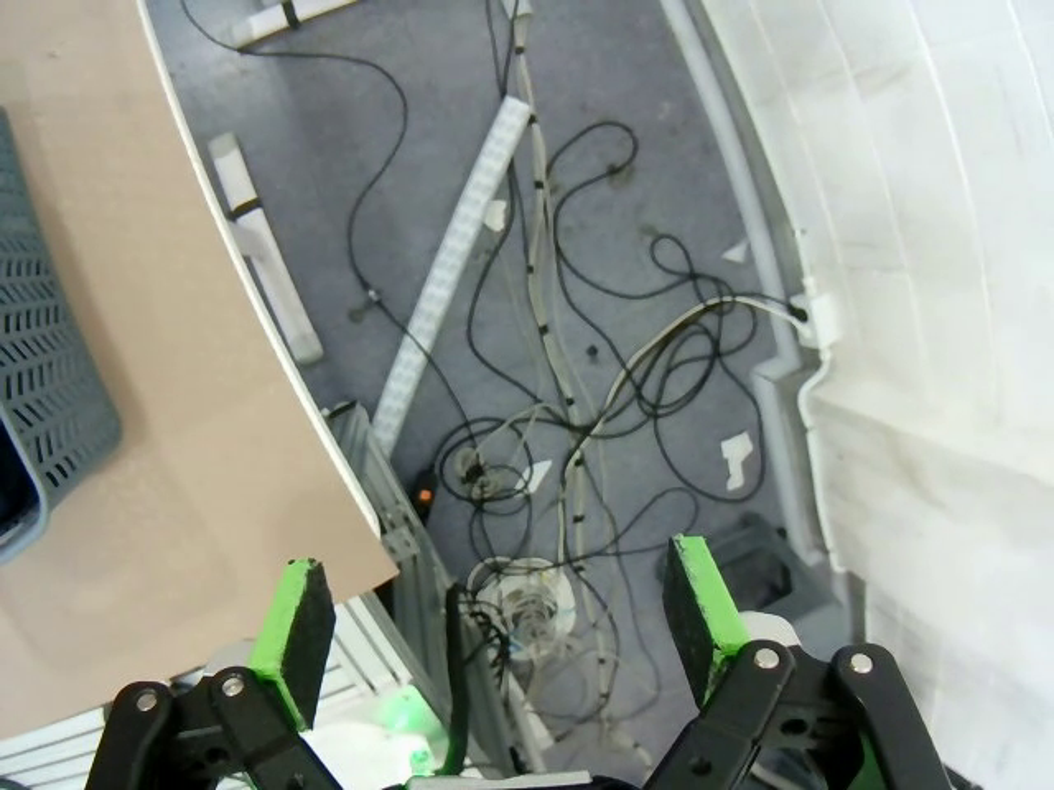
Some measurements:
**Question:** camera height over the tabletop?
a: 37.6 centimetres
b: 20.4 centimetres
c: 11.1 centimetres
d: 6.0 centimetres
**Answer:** a

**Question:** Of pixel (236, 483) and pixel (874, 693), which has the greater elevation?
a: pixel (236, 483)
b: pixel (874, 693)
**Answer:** b

